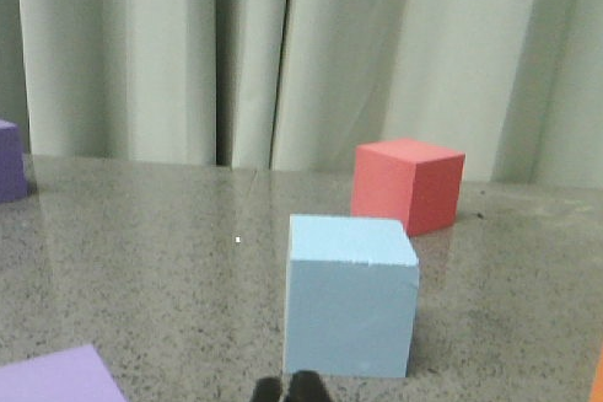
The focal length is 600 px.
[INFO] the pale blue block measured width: 5.9 centimeters
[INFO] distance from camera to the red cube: 45.1 centimeters
